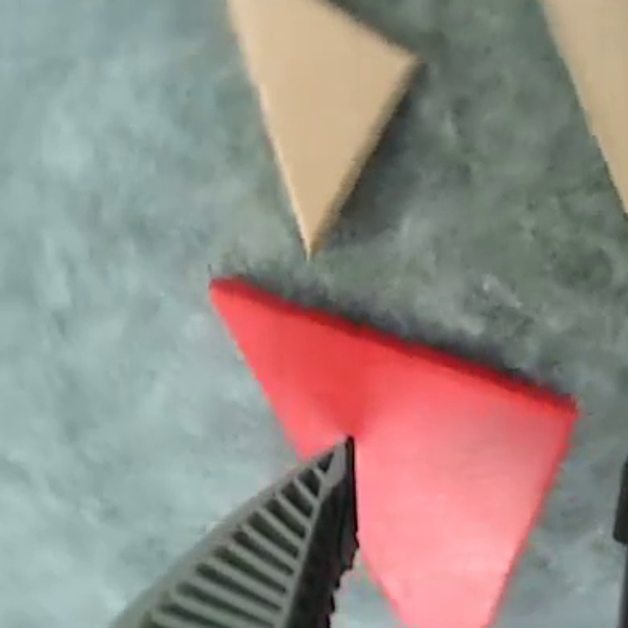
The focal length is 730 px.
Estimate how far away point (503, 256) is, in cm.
13.1
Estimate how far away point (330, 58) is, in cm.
11.0
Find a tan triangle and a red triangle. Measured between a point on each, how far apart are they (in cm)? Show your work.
Tan triangle: pixel (318, 86), depth ≈ 11.3 cm
Red triangle: pixel (424, 466), depth ≈ 13.9 cm
Gap across the image ≈ 6.4 cm
Depth gap = 13.9 − 11.3 = 2.6 cm
Distance = √(gap across the image² + depth gap²) = √(6.4² + 2.6²) = 6.9 cm
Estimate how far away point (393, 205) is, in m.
0.128
